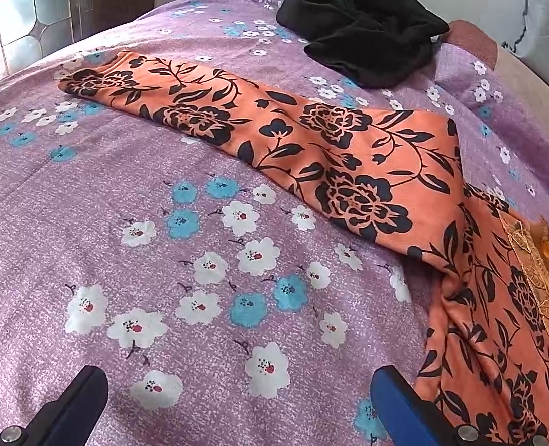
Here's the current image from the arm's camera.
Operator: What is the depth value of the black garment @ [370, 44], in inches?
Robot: 16.1 inches
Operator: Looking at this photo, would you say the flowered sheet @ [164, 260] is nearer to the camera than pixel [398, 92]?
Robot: yes
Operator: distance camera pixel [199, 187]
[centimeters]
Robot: 19.6 centimeters
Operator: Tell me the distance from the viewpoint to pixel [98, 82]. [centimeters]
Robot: 26.3 centimeters
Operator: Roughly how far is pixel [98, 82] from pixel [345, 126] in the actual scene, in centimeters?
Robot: 25.3 centimeters
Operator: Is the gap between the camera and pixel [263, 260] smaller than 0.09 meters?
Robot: no
